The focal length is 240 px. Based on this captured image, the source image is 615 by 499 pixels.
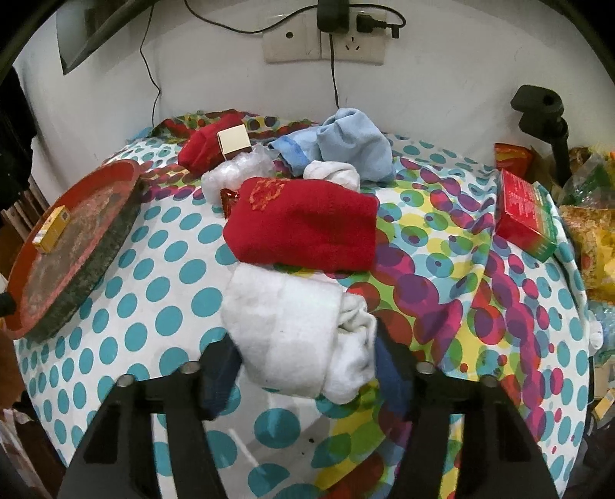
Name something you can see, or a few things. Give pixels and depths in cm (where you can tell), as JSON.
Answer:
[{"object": "red sock", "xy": [304, 230], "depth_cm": 14.1}, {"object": "red-and-green box", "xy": [527, 218]}, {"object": "blue cloth", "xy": [354, 145], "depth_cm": 19.0}, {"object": "rolled white sock", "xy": [292, 326], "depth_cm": 9.9}, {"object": "small cream box", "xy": [235, 143], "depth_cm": 19.8}, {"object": "black stand", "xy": [538, 107]}]

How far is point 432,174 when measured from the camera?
0.780 feet

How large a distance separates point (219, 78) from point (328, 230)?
362 millimetres

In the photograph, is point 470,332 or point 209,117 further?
point 209,117

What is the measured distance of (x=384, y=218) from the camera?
0.196 m

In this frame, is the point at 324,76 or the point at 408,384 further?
the point at 324,76

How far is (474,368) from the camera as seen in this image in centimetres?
11.2

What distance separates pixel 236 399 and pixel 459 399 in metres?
0.113

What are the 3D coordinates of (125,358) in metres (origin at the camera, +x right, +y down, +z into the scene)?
(-0.135, 0.072, 0.127)

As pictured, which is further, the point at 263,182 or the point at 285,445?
the point at 263,182

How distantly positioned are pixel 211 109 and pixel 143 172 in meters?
0.169

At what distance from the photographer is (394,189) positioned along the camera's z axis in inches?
8.57

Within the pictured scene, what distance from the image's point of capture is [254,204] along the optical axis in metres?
0.146

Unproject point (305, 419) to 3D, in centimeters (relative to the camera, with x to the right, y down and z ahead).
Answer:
(-0.1, 8.5, 10.7)

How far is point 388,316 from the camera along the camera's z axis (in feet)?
0.465

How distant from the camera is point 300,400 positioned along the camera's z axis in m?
0.114

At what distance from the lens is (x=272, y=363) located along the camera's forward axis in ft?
0.321
